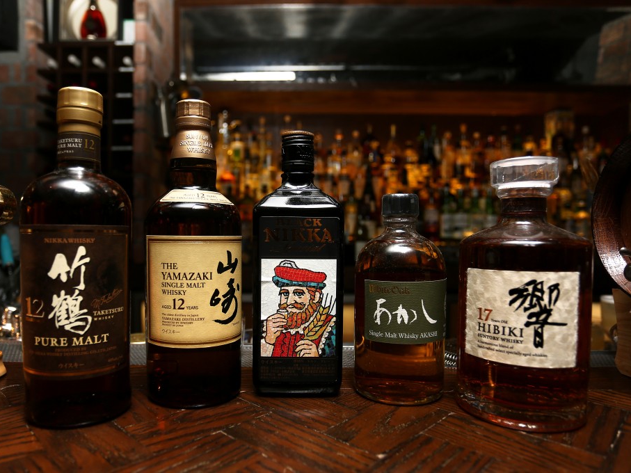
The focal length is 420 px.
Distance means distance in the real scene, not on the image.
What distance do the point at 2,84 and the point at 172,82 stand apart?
0.77m

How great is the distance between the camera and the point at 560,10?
182cm

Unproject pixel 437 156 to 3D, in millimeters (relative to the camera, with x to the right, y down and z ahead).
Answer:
(625, -411, 2165)

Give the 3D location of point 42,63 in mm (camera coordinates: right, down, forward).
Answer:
(-1208, -764, 1808)

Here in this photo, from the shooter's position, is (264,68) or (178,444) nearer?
(178,444)

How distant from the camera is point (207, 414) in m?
0.50

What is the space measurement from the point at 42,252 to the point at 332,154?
5.78ft

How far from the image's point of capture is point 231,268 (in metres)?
0.55

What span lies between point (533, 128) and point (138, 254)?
6.75ft

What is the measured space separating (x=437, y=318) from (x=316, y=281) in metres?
0.16

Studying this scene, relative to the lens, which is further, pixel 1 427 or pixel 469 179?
pixel 469 179

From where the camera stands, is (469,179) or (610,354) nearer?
(610,354)

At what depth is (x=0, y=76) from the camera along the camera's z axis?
69.6 inches

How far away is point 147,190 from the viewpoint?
1796 mm

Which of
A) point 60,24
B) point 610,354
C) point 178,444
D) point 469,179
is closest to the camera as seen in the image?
point 178,444

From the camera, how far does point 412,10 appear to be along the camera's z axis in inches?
70.5

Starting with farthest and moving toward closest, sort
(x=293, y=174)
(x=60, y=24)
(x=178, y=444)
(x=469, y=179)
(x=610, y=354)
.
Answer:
1. (x=469, y=179)
2. (x=60, y=24)
3. (x=610, y=354)
4. (x=293, y=174)
5. (x=178, y=444)

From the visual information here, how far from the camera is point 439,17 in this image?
1820 millimetres

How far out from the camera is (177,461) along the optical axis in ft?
1.29

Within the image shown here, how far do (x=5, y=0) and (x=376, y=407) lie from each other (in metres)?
1.78

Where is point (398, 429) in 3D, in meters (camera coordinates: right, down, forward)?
(0.09, 0.21, 0.47)

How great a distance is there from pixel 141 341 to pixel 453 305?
1231mm

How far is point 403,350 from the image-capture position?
56 centimetres
